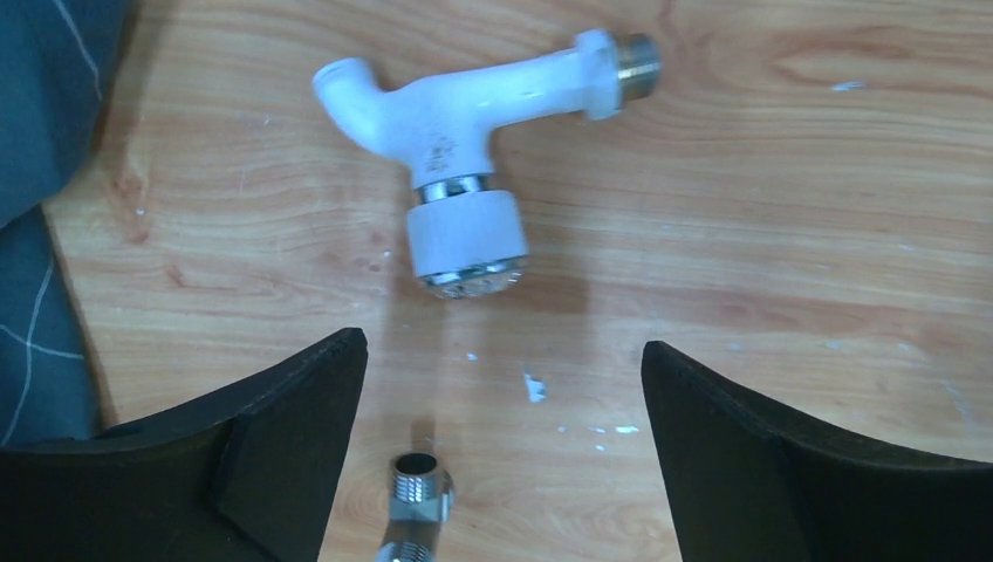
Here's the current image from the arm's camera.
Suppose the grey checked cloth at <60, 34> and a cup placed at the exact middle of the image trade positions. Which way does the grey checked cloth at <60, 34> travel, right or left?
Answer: right
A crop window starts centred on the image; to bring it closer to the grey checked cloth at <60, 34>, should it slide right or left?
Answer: left
